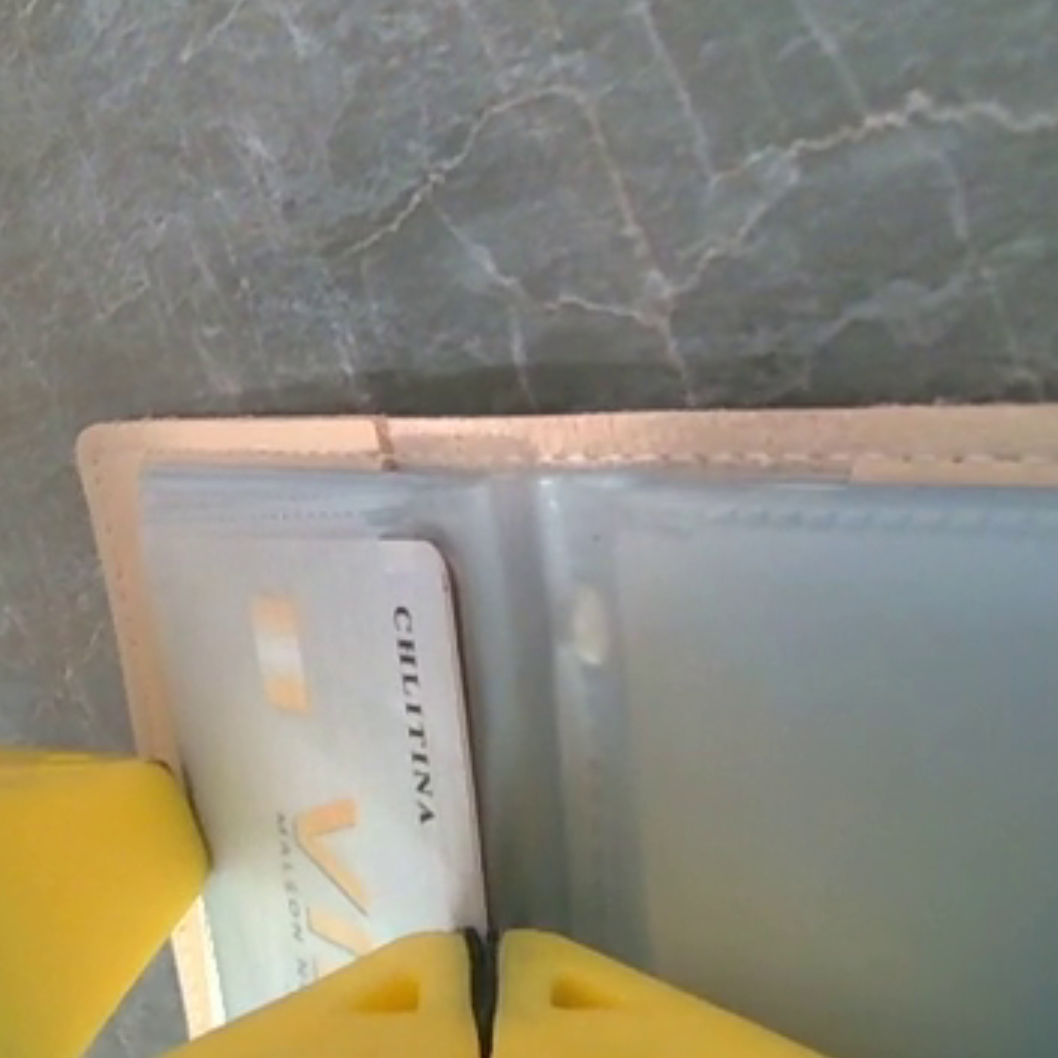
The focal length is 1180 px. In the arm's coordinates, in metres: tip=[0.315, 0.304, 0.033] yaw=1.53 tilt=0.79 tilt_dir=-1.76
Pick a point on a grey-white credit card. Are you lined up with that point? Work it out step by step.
Grey-white credit card: at (311, 647)
Where the gripper would land if lowered straight down: (615, 909)
Offset right in the picture ≈ -0.028 m
Offset up in the picture ≈ 0.019 m
Picture right, in the arm's axes = (cos(yaw), sin(yaw)) = (cos(1.53), sin(1.53)) = (0.041, 0.999)
Picture up, in the arm's axes = (-sin(yaw), cos(yaw)) = (-0.999, 0.041)
Move = offset right * picture right + offset up * picture up = -0.028 * (0.041, 0.999) + 0.019 * (-0.999, 0.041) = (-0.020, -0.027) m
Target = tip + move = (0.315, 0.304) + (-0.020, -0.027) = (0.295, 0.277) m
Distance to move = sqrt((-0.020)^2 + (-0.027)^2) = 0.034 m
Lined up (within 0.02 m)? 0.034 >= 0.02, so no
